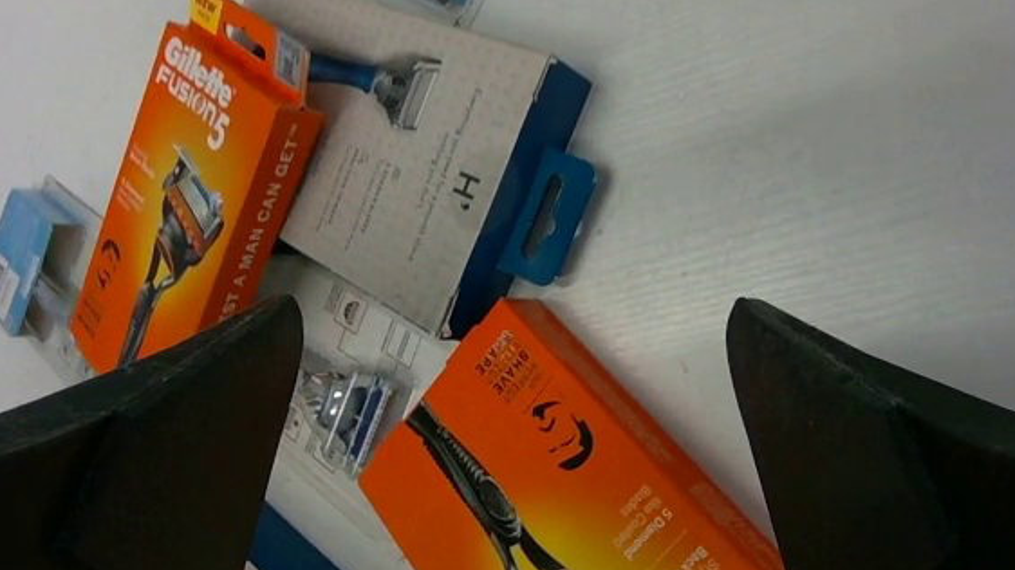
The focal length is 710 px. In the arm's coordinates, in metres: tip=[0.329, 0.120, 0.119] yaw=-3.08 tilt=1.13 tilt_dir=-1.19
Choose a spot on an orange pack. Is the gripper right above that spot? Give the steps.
Orange pack: at (557, 522)
Going straight down, the gripper lands at: (693, 314)
Offset right in the picture ≈ -0.040 m
Offset up in the picture ≈ -0.070 m
Picture right, in the arm's axes = (cos(yaw), sin(yaw)) = (cos(-3.08), sin(-3.08)) = (-0.998, -0.062)
Picture up, in the arm's axes = (-sin(yaw), cos(yaw)) = (0.062, -0.998)
Move = offset right × picture right + offset up × picture up = -0.040 × (-0.998, -0.062) + (-0.070) × (0.062, -0.998) = (0.036, 0.072) m
New position = tip + move = (0.329, 0.120) + (0.036, 0.072) = (0.365, 0.192) m
Length of the move = √(0.036² + 0.072²) = 0.080 m
Lined up (within 0.02 m)? 0.080 ≥ 0.02, so no
